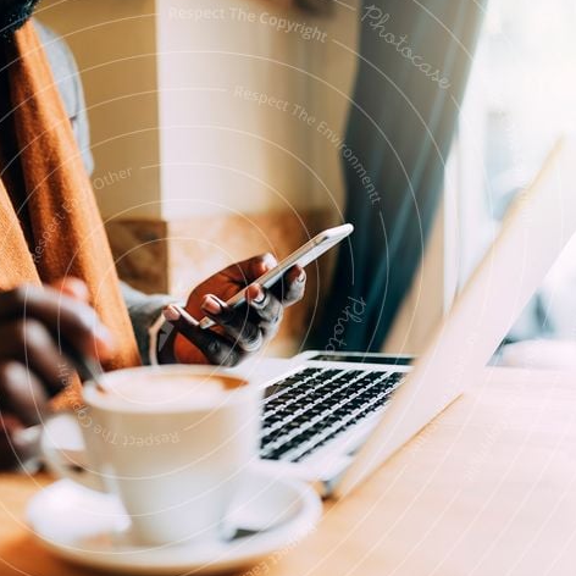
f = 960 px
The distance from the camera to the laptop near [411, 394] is 23 in.
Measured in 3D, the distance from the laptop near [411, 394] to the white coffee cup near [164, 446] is 8 in.
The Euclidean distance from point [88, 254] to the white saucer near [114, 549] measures 15 in.
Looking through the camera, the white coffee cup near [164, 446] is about 18 in away.
